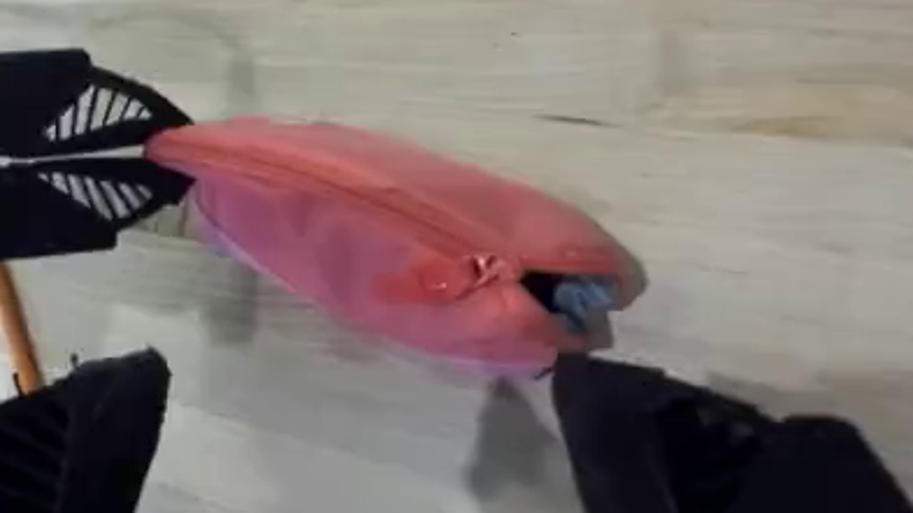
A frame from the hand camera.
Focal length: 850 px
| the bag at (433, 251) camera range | 33 cm |
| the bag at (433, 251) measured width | 8 cm |
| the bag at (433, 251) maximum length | 22 cm |
